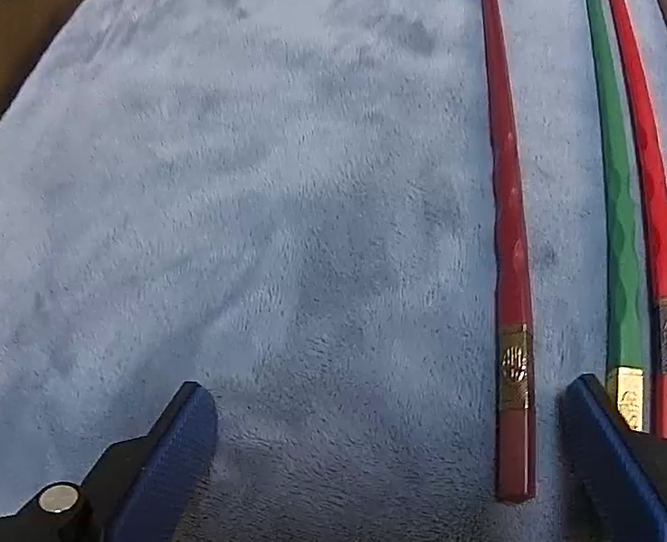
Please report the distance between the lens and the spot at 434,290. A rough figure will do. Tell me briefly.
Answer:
The spot at 434,290 sits about 133 mm away.
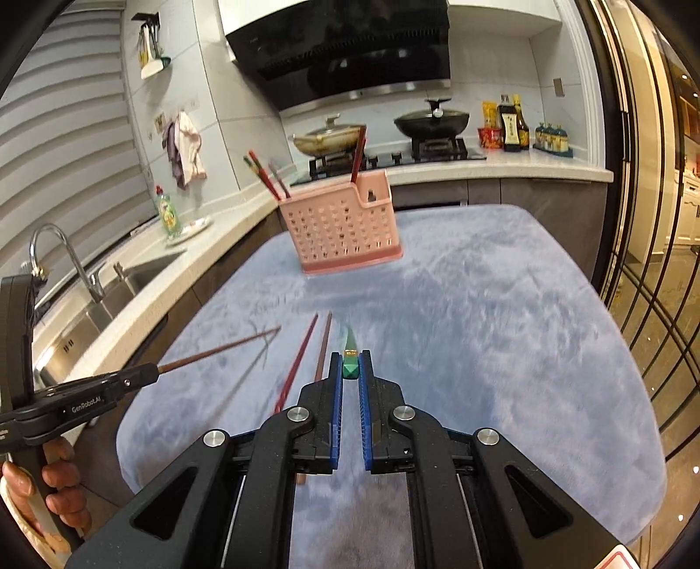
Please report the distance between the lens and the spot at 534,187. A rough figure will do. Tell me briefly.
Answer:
The spot at 534,187 sits about 729 mm away.
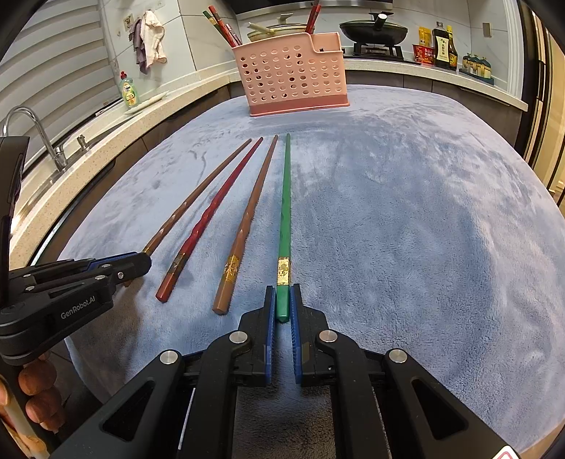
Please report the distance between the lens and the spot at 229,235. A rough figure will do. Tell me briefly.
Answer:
The spot at 229,235 sits about 167 mm away.
